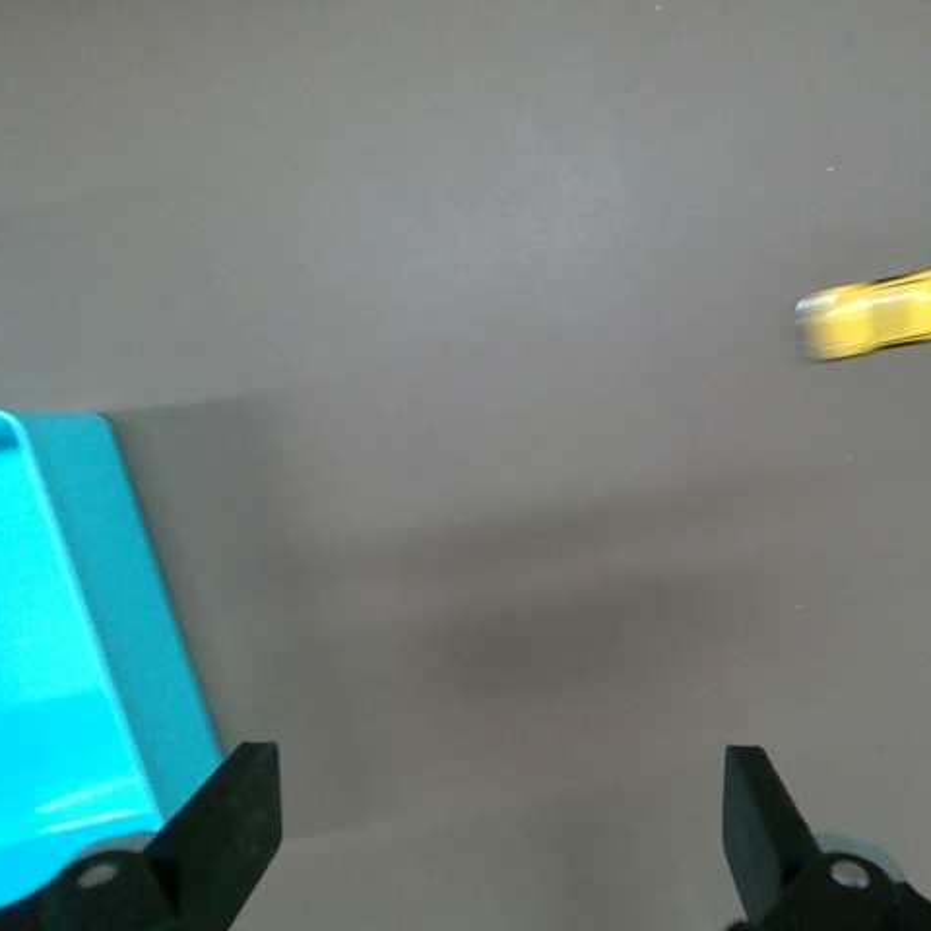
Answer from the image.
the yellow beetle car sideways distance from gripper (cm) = right by 21
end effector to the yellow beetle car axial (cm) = 36
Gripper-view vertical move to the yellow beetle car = up
